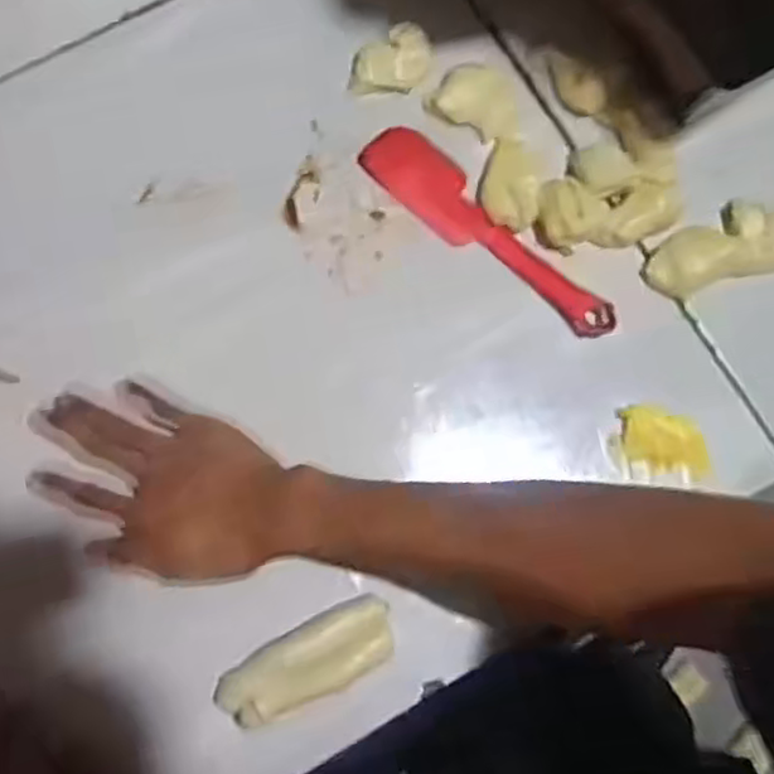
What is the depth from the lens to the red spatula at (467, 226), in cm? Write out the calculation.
Opposite edges: (375, 137), (606, 335)
True size parallel to the image plane ≈ 20.3 cm
Apparent size = sqrt((606 - 375)^2 + (335 - 137)^2) = 304 px
Focal length ≈ 800 px
Distance = focal length * true size / apparent size = 800 * 20.3 / 304 = 53.4 cm
